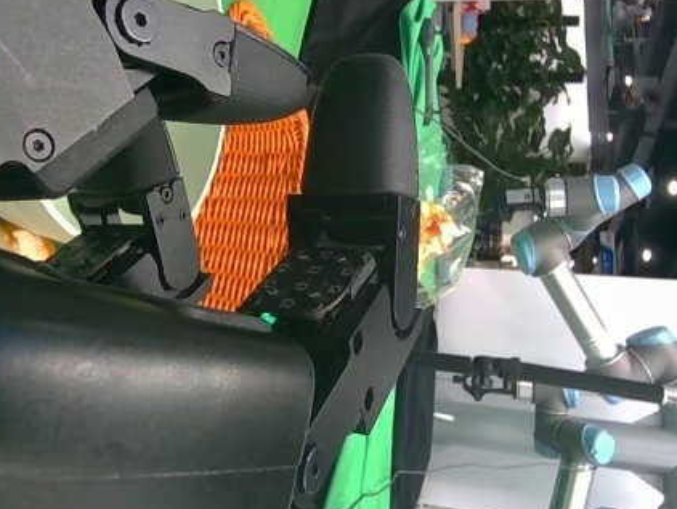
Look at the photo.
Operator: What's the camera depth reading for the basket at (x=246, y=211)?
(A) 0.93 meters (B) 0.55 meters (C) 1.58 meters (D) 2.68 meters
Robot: B
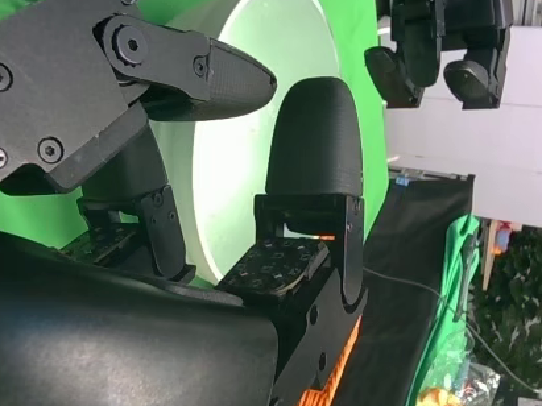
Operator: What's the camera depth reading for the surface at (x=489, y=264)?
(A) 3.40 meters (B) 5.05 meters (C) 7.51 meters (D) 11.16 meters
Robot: A
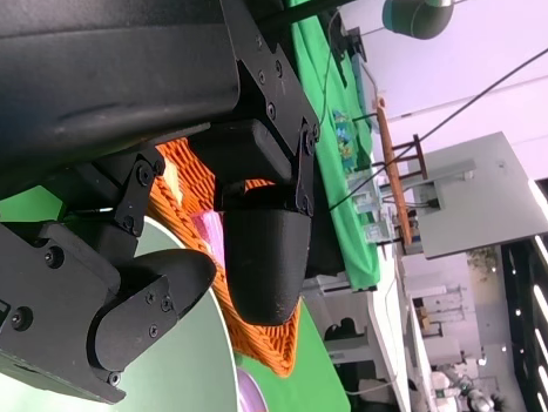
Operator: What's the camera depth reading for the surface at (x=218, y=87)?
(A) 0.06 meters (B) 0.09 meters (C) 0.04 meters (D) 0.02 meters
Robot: B
